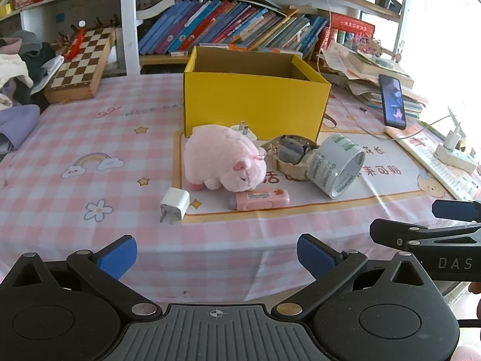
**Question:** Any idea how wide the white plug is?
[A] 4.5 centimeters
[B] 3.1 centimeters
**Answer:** [B] 3.1 centimeters

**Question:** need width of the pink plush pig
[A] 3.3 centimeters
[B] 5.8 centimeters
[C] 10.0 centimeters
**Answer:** [C] 10.0 centimeters

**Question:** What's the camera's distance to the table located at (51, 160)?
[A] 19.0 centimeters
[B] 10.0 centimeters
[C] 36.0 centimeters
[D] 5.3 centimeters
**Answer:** [C] 36.0 centimeters

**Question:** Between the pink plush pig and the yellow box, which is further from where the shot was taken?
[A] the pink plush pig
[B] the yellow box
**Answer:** [B] the yellow box

